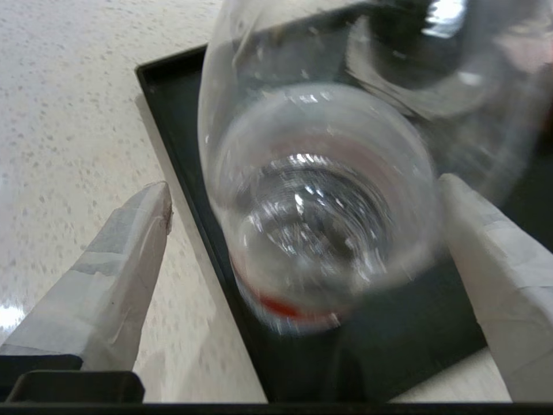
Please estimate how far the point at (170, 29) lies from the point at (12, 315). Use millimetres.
Roughly 238 millimeters.
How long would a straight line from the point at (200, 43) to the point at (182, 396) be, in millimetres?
Looks like 255 millimeters.
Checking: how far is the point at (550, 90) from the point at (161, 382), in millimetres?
My estimate is 327 millimeters.
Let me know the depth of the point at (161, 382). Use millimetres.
Close to 203 millimeters.
